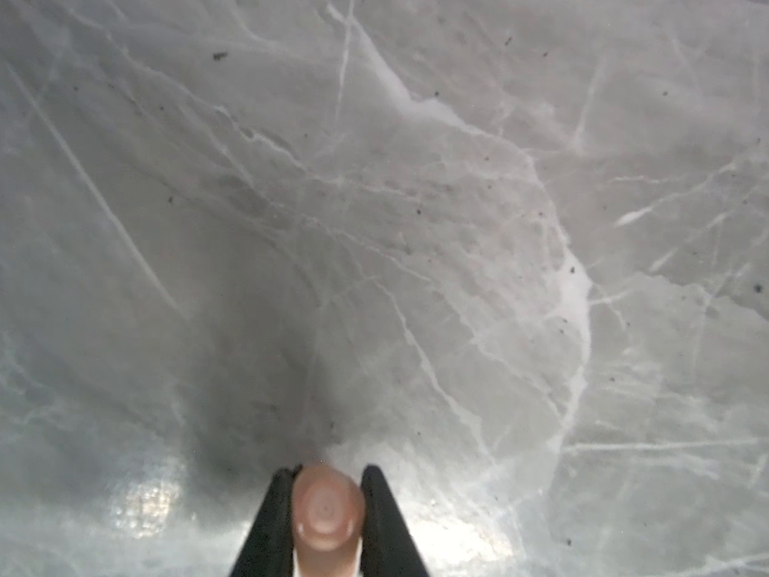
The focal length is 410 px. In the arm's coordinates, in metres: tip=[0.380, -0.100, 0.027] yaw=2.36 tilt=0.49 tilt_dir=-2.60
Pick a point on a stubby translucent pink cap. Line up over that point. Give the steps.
Stubby translucent pink cap: pixel (324, 519)
Where the gripper would land: (335, 487)
Error right in the picture ≈ -0.004 m
Error up in the picture ≈ 0.001 m
Picture right, in the arm's axes = (cos(yaw), sin(yaw)) = (cos(2.36), sin(2.36)) = (-0.710, 0.704)
Picture up, in the arm's axes = (-sin(yaw), cos(yaw)) = (-0.704, -0.710)
Move = error right · picture right + error up · picture up = -0.004 · (-0.710, 0.704) + 0.001 · (-0.704, -0.710) = (0.002, -0.004) m
Goal = tip + move = (0.380, -0.100) + (0.002, -0.004) = (0.382, -0.104) m
Distance to move = √(0.002² + (-0.004)²) = 0.004 m
Already lined up (within 0.02 m)? 0.004 < 0.02, so yes
